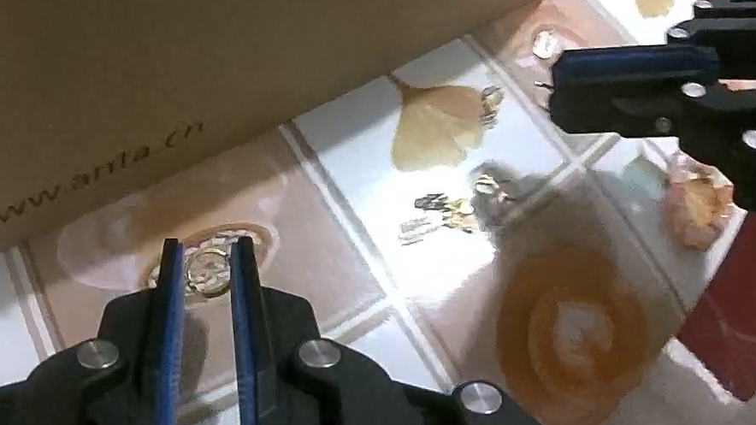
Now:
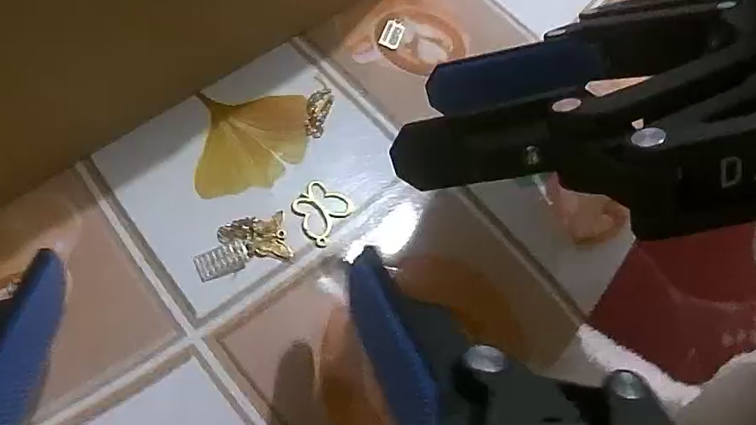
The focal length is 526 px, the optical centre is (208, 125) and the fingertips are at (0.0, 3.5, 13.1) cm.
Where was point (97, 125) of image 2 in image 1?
[306, 91]
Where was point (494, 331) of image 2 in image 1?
[629, 320]
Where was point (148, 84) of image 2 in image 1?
[360, 58]
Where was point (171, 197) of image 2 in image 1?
[370, 166]
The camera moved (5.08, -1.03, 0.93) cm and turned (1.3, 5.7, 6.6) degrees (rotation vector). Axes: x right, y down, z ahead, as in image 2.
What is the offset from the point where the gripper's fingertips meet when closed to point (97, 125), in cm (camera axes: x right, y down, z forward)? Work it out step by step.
In image 1: (306, 91)
Lens distortion: small
With the camera's turn undone = (306, 91) rotated by (-1.3, -5.7, -6.6) degrees = (249, 95)
Shift in x = 249 - 97 = 152 px
Pixels from centre = 249 - 208 = 41 px
Depth = (focal length * move right - pixels from centre * move ahead) / shift = (526 * 5.08 - 41 * 0.93) / 152 = (2672.08 - 38.13) / 152 = 2633.95 / 152 = 17.3 cm
Right of the camera = (x - centre x) * depth / focal length = (97 - 208) * 17.3 / 526 = -3.7 cm
Down from the camera = (y - centre y) * depth / focal length = (125 - 125) * 17.3 / 526 = 0.0 cm
From the fingertips = (right, down, depth) - fingertips = (-3.7, 0.0, 17.3) - (0.0, 3.5, 13.1) = (-3.7, -3.5, 4.2) cm
Would the fingertips close on that exact spot? no
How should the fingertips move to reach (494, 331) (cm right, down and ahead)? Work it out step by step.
In image 1: (629, 320)
Lens distortion: too large to triangulate
Depth by eye ≈ 13.6 cm
Right of the camera ≈ 8.8 cm
Down from the camera ≈ 6.4 cm
From the fingertips = (right, down, depth) - fingertips = (8.8, 6.4, 13.6) - (0.0, 3.5, 13.1) = (8.8, 2.9, 0.5) cm
Would the fingertips close on that exact spot? no
